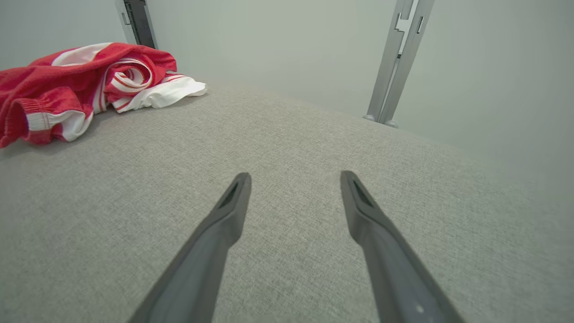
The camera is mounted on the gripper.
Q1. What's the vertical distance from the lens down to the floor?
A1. about 155 mm

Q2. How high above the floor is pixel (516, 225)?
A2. about 0 mm

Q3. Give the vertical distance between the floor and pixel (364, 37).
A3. about 58 mm

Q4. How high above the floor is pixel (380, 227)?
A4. about 92 mm

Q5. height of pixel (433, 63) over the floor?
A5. about 22 mm

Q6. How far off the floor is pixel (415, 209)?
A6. about 0 mm

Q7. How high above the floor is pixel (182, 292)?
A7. about 94 mm

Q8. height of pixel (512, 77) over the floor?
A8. about 26 mm

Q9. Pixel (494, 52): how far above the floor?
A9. about 67 mm

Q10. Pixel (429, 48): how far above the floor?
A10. about 54 mm

